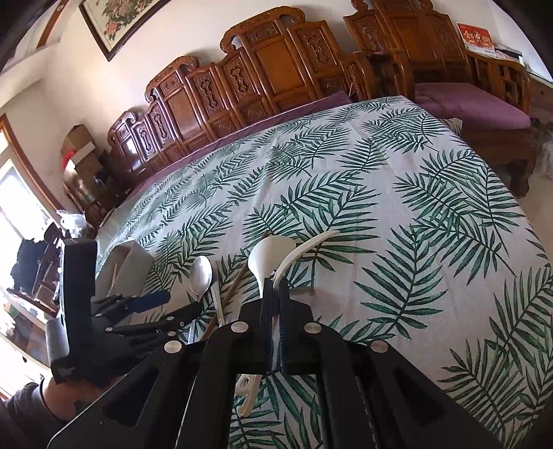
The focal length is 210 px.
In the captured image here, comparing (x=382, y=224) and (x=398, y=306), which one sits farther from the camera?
(x=382, y=224)

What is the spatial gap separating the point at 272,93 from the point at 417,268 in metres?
1.174

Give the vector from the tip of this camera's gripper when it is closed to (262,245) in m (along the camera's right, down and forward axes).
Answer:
(-0.014, -0.024, 0.085)

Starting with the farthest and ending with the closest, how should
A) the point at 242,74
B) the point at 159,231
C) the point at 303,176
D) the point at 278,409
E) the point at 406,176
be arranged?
the point at 242,74 > the point at 159,231 > the point at 303,176 > the point at 406,176 > the point at 278,409

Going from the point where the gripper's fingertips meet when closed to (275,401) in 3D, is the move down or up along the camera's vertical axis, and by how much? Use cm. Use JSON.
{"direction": "down", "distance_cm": 9.5}

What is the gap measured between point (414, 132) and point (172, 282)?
457mm

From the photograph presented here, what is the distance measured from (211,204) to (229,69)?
1.078 m

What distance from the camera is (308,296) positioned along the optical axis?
183 millimetres

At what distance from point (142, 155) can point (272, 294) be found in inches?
73.31

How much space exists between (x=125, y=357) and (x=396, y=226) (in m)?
0.261

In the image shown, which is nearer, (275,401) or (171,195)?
(275,401)

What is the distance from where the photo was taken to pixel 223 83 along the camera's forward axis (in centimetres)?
101.0

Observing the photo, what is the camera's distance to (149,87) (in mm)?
1052

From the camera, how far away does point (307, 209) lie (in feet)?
0.847

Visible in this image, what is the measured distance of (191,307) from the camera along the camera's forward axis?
201 mm

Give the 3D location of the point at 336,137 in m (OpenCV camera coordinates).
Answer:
(0.114, -0.180, 0.361)

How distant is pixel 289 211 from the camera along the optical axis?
0.887 ft

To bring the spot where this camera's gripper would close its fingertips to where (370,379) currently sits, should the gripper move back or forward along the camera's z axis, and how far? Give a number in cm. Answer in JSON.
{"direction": "back", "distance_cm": 7.3}

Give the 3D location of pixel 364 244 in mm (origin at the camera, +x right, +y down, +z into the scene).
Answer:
(86, 11, 193)

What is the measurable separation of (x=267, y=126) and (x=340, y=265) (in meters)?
0.935

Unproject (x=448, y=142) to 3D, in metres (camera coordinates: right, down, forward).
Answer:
(0.271, -0.143, 0.228)

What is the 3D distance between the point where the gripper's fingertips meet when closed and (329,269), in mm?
80

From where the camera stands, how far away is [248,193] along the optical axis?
1.144ft

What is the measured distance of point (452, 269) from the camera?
13.3 cm

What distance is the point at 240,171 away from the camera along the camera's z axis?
0.423 m

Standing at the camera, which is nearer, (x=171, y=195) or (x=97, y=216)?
(x=171, y=195)

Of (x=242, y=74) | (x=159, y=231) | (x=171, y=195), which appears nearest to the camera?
(x=159, y=231)
